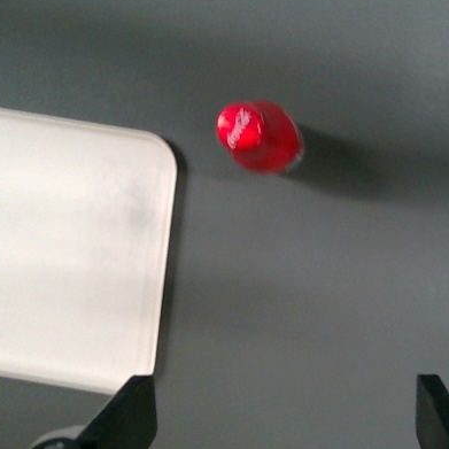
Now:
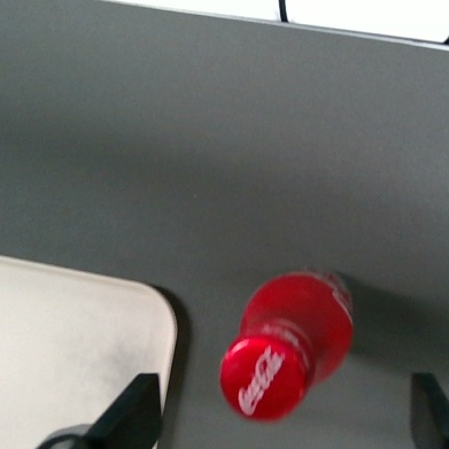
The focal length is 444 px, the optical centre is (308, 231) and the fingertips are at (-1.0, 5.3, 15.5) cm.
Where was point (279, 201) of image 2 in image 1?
[249, 69]
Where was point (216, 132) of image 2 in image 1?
[198, 15]
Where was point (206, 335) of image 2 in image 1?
[199, 174]
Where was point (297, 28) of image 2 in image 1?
out of view
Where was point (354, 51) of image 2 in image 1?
out of view
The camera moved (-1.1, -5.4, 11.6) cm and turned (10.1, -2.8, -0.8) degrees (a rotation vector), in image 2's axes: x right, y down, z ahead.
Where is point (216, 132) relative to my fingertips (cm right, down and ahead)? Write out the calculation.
Same point in image 1: (198, 15)
Lens distortion: small, but the shift is too small to rely on once the turn is undone
Depth ≈ 30.6 cm
Right of the camera = (x − centre x) × depth ÷ focal length = (216 − 308) × 30.6 ÷ 444 = -6.3 cm
Down from the camera = (y − centre y) × depth ÷ focal length = (132 − 231) × 30.6 ÷ 444 = -6.8 cm
From the fingertips = (right, down, depth) − fingertips = (-6.3, -6.8, 30.6) − (-1.0, 5.3, 15.5) = (-5.3, -12.1, 15.1) cm
Is that point where the fingertips would close? no
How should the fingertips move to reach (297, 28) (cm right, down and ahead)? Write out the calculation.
Same point in image 1: out of view, so can't triangulate
Depth ≈ 30.1 cm
Right of the camera = (x − centre x) × depth ÷ focal length = (297 − 308) × 30.1 ÷ 444 = -0.7 cm
Down from the camera = (y − centre y) × depth ÷ focal length = (28 − 231) × 30.1 ÷ 444 = -13.8 cm
From the fingertips = (right, down, depth) − fingertips = (-0.7, -13.8, 30.1) − (-1.0, 5.3, 15.5) = (0.3, -19.1, 14.6) cm
Is that point where the fingertips would close? no
